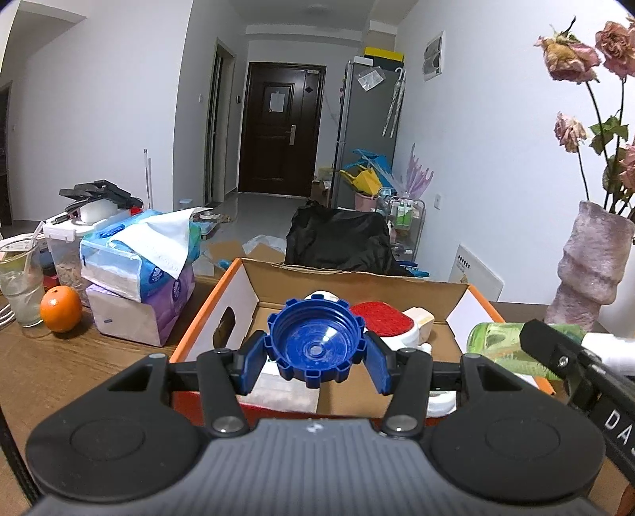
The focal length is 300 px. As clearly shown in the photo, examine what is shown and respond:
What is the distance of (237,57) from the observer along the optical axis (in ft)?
10.785

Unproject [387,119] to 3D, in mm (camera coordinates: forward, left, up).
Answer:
(2558, -683, 1395)

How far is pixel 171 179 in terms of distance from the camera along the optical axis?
90.59 inches

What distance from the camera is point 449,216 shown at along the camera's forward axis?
1.503m

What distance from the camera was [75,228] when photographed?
27.9 centimetres

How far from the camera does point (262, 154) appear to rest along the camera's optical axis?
14.158ft

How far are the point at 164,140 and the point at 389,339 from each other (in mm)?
2592

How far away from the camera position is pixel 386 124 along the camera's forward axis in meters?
2.578

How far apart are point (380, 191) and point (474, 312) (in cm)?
189.7

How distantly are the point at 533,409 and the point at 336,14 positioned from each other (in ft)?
13.887

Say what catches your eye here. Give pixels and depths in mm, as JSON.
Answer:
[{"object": "blue ribbed cap", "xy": [316, 342], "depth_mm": 153}, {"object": "tissue pack", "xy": [134, 262], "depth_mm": 258}, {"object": "cardboard box", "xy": [206, 321], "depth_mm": 259}]

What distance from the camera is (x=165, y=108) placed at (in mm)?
2039

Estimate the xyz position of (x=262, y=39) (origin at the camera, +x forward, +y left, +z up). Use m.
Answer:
(3.494, 0.811, 3.404)

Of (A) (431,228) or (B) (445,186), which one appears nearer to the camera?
(B) (445,186)

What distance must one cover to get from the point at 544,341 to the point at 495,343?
51 millimetres

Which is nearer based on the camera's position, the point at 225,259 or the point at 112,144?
the point at 225,259

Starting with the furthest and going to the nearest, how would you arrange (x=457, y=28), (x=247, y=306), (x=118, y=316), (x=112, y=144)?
(x=112, y=144) > (x=457, y=28) > (x=247, y=306) > (x=118, y=316)

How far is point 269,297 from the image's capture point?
0.402m
